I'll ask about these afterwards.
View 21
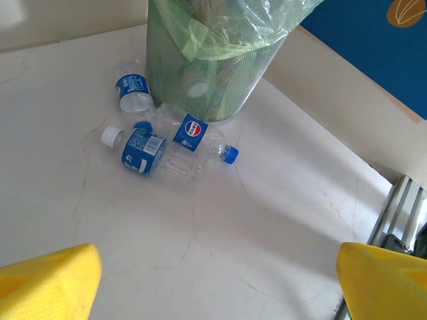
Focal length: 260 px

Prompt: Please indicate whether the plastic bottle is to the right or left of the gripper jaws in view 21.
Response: left

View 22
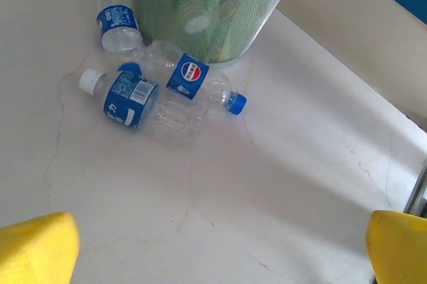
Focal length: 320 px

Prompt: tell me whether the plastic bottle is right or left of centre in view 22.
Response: left

